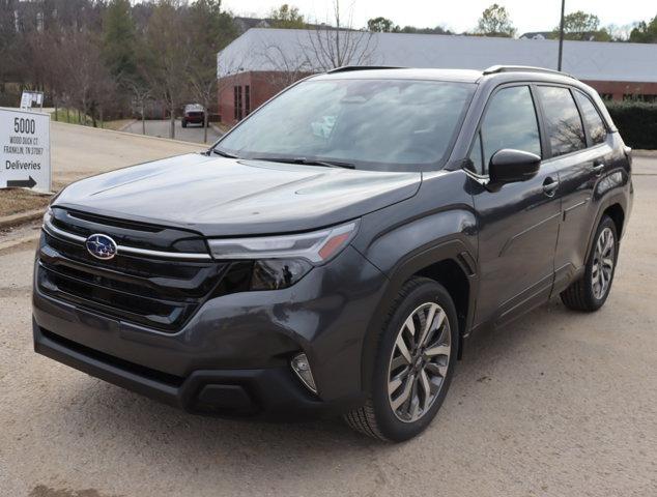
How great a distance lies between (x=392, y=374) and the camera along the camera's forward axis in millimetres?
3188

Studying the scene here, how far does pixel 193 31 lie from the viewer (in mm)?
51938

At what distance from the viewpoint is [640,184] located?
51.7 feet

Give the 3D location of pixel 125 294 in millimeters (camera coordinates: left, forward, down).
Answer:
(852, 2879, 194)

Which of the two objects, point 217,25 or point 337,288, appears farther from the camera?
point 217,25

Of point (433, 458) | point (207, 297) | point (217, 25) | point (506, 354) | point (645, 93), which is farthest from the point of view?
point (217, 25)

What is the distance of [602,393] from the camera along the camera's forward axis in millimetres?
3990

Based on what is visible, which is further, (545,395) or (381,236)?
(545,395)

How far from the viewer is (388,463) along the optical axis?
3.16m

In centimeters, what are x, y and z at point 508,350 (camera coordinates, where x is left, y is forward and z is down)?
(-122, 465, 69)

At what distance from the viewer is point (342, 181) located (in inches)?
129

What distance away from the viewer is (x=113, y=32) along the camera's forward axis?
72.2 meters

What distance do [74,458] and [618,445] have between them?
2619 millimetres

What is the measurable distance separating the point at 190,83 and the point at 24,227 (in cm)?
3741

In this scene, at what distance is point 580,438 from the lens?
346 centimetres

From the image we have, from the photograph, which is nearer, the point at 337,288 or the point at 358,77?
the point at 337,288

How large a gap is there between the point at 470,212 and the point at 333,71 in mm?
1857

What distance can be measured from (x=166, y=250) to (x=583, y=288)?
3593 millimetres

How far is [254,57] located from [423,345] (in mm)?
34007

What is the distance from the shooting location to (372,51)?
32875 millimetres

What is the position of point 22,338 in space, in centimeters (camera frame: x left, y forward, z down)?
(204, 457, 60)

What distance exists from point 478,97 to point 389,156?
26.0 inches

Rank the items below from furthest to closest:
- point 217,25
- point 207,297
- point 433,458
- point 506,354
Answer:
1. point 217,25
2. point 506,354
3. point 433,458
4. point 207,297
